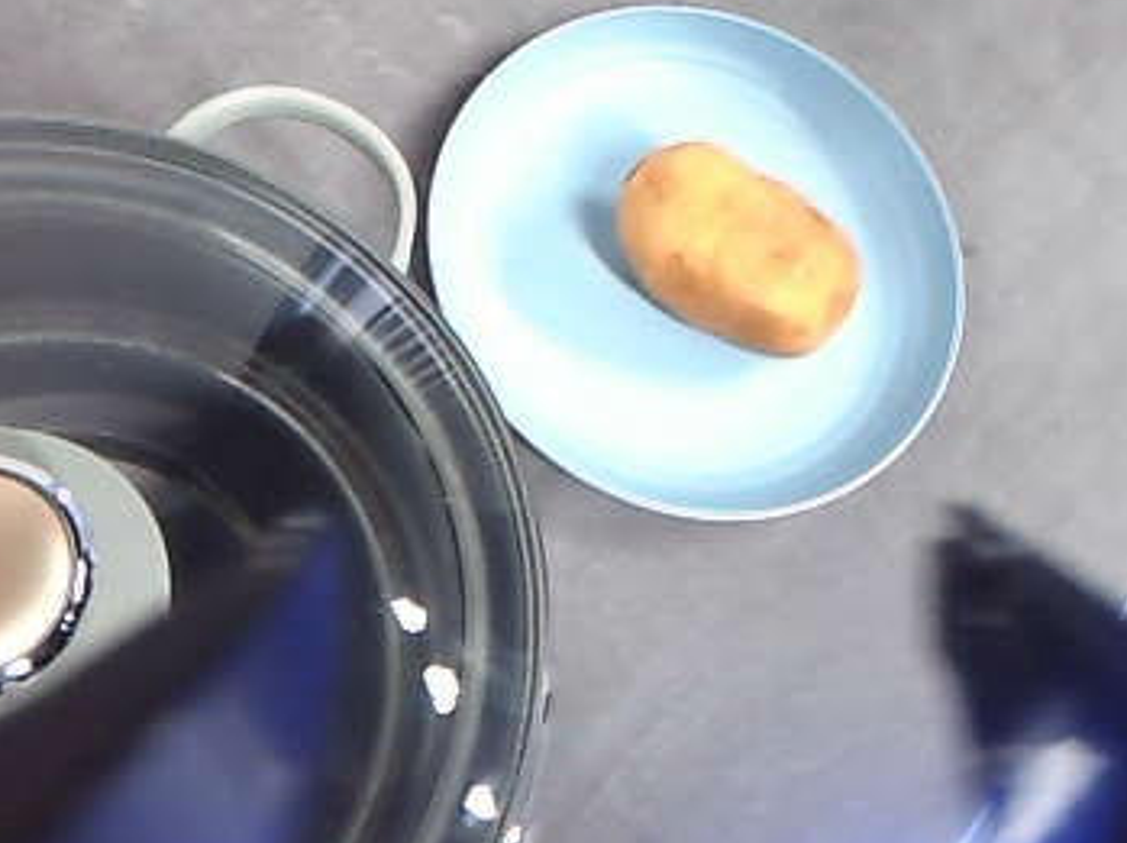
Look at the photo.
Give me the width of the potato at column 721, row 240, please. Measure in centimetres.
Probably around 5.8 cm.
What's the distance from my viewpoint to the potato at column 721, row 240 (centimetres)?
I'd say 49.9 cm.
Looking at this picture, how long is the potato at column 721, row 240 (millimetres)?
Roughly 91 mm.
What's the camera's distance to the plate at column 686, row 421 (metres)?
That's 0.520 m.
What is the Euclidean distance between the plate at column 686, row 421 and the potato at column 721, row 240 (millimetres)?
Somewhere around 68 mm.
